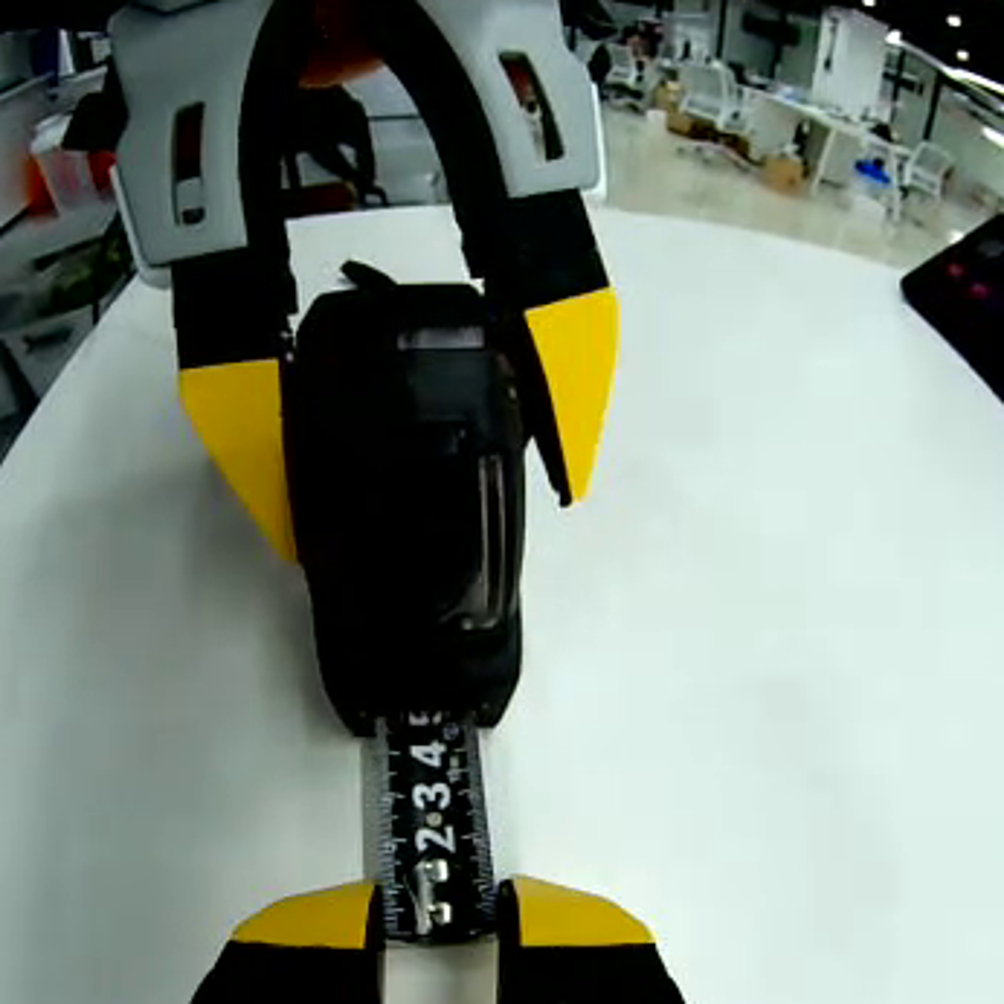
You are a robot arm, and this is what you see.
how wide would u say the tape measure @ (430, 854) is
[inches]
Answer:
1.0 inches.
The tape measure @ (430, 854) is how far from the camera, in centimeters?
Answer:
12.0 centimeters.
